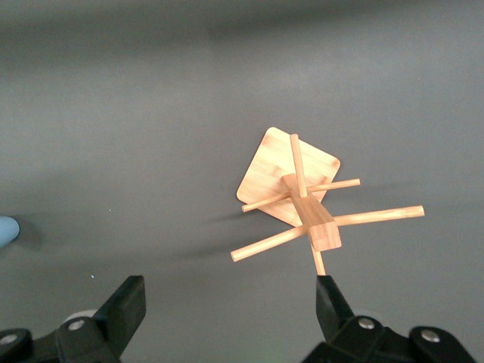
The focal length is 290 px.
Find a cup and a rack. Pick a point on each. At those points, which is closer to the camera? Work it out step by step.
Cup: at (5, 229), depth ≈ 60.0 cm
Rack: at (303, 200), depth ≈ 36.2 cm
Compare the depths: 36.2 < 60.0
Closer to the camera: rack
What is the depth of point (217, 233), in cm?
62.0
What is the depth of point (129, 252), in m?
0.636
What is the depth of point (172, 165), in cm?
60.4
